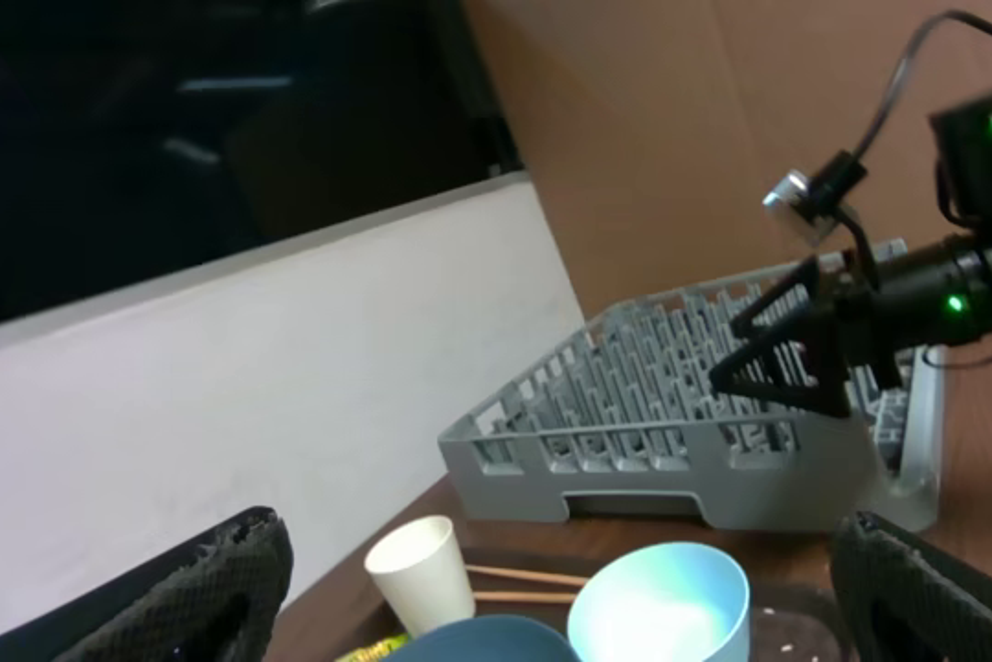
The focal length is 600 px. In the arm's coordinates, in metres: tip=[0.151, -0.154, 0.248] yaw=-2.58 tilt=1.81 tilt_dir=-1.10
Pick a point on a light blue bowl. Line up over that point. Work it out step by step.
Light blue bowl: at (662, 605)
Where the gripper would land: below the picture
Offset right in the picture ≈ -0.007 m
Offset up in the picture ≈ 0.296 m
Picture right, in the arm's axes = (cos(yaw), sin(yaw)) = (cos(-2.58), sin(-2.58)) = (-0.846, -0.533)
Picture up, in the arm's axes = (-sin(yaw), cos(yaw)) = (0.533, -0.846)
Move = offset right × picture right + offset up × picture up = -0.007 × (-0.846, -0.533) + 0.296 × (0.533, -0.846) = (0.164, -0.247) m
New position = tip + move = (0.151, -0.154) + (0.164, -0.247) = (0.315, -0.401) m
Distance to move = √(0.164² + (-0.247)²) = 0.296 m
Already lined up (within 0.02 m)? 0.296 ≥ 0.02, so no
